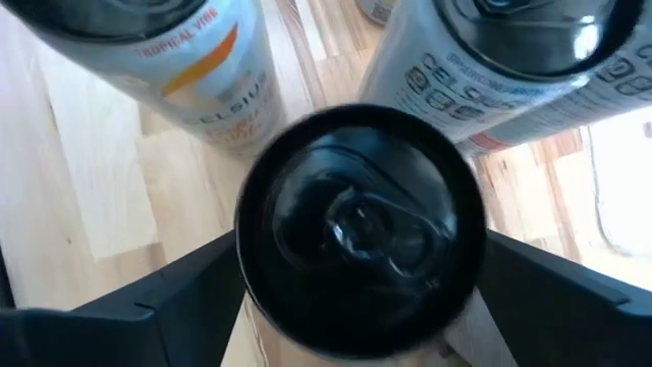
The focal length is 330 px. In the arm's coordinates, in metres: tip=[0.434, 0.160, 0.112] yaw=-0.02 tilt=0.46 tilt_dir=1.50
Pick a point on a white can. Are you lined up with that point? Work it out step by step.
White can: pixel (616, 93)
Where the gripper would land: (363, 239)
Gap right in the picture ~ 0.091 m
Gap up in the picture ~ 0.052 m
Picture right, in the arm's axes = (cos(yaw), sin(yaw)) = (cos(-0.02), sin(-0.02)) = (1.000, -0.020)
Picture up, in the arm's axes = (-sin(yaw), cos(yaw)) = (0.020, 1.000)
Move = gap right * picture right + gap up * picture up = 0.091 * (1.000, -0.020) + 0.052 * (0.020, 1.000) = (0.092, 0.050) m
Target = tip + move = (0.434, 0.160) + (0.092, 0.050) = (0.526, 0.210) m
Distance to move = sqrt(0.092**2 + 0.050**2) = 0.105 m
Lined up (within 0.02 m)? 0.105 >= 0.02, so no
